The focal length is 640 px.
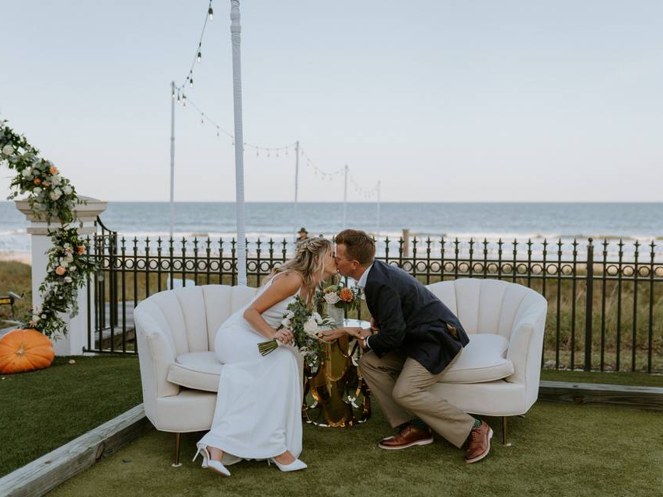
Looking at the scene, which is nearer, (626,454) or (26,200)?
(626,454)

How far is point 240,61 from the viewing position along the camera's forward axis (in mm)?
6202

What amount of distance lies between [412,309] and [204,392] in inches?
60.1

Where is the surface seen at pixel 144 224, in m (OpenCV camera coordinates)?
(-17.07, -2.17, 59.35)

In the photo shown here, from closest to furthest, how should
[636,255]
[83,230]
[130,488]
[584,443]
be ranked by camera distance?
[130,488] < [584,443] < [636,255] < [83,230]

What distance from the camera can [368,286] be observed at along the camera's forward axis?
4398 mm

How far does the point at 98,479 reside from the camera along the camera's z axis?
13.0 feet

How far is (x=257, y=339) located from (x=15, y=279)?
16681 millimetres

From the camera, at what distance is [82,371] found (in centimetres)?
691

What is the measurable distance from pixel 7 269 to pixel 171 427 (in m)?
19.0

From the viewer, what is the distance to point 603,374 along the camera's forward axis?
6810 millimetres

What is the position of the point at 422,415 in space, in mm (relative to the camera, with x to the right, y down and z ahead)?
(631, 1161, 4453)

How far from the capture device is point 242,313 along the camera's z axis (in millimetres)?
4741

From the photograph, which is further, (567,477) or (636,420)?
(636,420)

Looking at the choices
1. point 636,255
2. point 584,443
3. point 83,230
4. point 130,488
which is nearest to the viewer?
point 130,488

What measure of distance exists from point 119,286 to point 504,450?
1477 centimetres

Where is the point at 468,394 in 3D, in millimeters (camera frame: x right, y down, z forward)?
(966, 1034, 4528)

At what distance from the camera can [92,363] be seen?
24.2 feet

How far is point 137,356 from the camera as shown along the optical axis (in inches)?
307

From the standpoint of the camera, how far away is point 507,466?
4.18 m

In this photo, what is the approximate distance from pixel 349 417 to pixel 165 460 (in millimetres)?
1488

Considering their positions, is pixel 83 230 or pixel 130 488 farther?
pixel 83 230

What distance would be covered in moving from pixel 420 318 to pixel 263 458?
1406 mm
